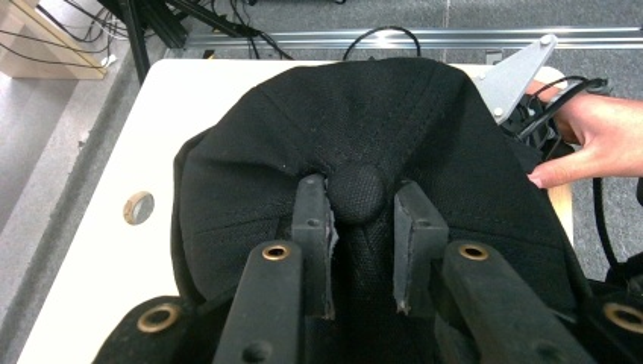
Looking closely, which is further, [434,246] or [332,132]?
[332,132]

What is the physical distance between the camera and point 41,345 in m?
0.406

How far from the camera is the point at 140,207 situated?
0.449 meters

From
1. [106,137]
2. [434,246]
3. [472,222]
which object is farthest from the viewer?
[106,137]

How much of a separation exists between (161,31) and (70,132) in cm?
57.7

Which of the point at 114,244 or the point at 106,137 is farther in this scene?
the point at 106,137

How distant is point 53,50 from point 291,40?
94.0 centimetres

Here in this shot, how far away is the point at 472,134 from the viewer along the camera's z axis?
0.432 feet

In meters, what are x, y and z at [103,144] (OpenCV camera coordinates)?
(-0.888, -0.153, 1.332)

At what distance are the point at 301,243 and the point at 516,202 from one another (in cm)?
8.0

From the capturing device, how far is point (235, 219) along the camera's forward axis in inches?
4.55

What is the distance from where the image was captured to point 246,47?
1.357 m

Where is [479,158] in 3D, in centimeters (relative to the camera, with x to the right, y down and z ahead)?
(6.0, -0.9, 12.4)

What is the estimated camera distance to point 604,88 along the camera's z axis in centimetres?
28.1

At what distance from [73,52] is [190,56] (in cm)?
45.5

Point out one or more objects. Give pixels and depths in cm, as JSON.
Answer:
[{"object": "cap", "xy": [363, 114], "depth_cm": 12.0}, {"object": "top button", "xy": [357, 194], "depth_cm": 9.4}]

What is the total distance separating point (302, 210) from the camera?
0.086 metres

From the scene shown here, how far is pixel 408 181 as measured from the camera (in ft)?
0.339
